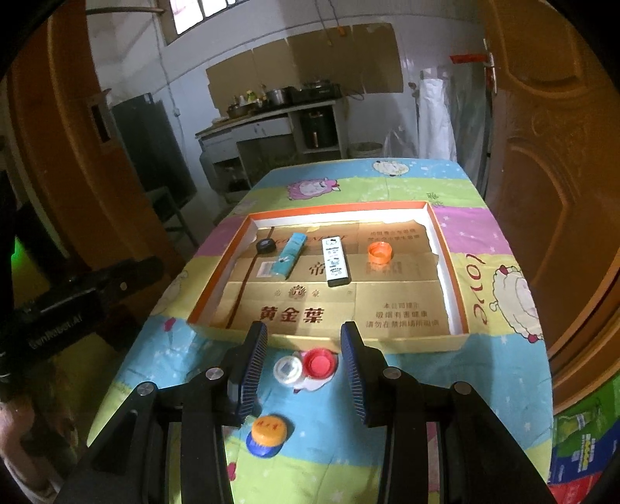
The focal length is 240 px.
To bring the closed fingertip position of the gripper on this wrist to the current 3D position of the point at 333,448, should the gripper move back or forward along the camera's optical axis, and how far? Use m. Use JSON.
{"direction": "forward", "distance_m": 0.026}

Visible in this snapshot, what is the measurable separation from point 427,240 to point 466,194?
0.20 m

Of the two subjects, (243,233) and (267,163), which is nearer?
(243,233)

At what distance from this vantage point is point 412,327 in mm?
221

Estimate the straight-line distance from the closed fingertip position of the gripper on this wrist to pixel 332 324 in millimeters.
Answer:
125

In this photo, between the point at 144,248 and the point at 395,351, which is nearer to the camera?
the point at 395,351

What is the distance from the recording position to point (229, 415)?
0.07 m

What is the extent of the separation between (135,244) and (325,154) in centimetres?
165.8

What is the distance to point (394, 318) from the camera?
0.23 meters

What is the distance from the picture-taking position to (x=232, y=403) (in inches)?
2.70

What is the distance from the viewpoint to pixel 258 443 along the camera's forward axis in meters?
0.16

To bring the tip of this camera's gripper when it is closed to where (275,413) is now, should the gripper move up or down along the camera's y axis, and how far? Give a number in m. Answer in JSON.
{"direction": "down", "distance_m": 0.100}

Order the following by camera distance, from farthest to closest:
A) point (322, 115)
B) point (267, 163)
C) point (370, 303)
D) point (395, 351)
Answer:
point (267, 163) → point (322, 115) → point (370, 303) → point (395, 351)

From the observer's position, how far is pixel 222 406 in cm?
6.7

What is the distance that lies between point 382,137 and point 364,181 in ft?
5.53

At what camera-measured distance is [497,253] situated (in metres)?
0.26

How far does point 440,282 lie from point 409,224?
118 millimetres

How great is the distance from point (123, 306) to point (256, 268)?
22.9 cm

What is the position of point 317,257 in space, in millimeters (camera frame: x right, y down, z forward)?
(17, -11, 323)

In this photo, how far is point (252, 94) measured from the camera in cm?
175.5

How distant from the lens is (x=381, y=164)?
538 mm

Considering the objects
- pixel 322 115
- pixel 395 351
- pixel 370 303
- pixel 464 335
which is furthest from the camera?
pixel 322 115

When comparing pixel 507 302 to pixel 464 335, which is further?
pixel 507 302

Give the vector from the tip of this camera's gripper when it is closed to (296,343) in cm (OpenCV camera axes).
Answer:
(-0.9, 3.7, 8.9)

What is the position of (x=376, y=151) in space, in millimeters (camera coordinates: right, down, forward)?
(552, -888, 1649)

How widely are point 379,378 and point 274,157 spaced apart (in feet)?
6.80

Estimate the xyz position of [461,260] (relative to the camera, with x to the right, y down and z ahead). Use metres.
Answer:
(0.207, -0.007, 0.268)
